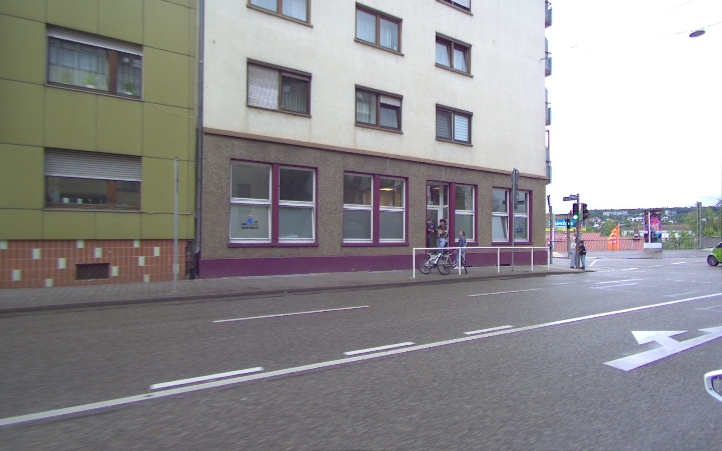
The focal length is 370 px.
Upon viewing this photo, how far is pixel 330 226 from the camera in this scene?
13.5 meters

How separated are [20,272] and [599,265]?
23370 mm

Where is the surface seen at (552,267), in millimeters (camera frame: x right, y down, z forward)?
(8382, 1687, 16446)

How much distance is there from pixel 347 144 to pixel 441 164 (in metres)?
4.67

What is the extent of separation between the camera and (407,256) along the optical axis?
1514 cm

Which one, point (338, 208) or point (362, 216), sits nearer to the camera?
point (338, 208)

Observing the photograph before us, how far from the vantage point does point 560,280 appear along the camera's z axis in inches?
476

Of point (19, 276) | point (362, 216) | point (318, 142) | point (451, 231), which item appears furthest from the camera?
point (451, 231)

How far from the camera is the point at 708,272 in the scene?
14.6 metres

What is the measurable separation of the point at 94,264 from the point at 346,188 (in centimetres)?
1157

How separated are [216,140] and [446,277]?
29.0 feet

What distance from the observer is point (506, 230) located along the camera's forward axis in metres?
18.7

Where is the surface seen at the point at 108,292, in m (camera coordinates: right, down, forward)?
(-5.82, 1.41, 8.46)

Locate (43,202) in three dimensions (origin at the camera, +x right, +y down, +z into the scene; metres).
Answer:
(-8.28, -0.63, 9.57)

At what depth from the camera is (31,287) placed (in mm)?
8999

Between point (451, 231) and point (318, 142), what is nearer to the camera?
point (318, 142)

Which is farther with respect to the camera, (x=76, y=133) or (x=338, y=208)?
(x=338, y=208)

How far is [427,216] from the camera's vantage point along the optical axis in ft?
53.0

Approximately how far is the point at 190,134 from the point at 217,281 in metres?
4.34

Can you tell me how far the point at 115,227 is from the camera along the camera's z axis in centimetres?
1015

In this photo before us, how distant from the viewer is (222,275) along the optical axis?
37.3ft

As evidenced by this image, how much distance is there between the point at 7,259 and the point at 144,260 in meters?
2.90

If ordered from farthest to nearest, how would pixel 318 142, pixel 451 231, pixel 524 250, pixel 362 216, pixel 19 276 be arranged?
pixel 524 250 → pixel 451 231 → pixel 362 216 → pixel 318 142 → pixel 19 276
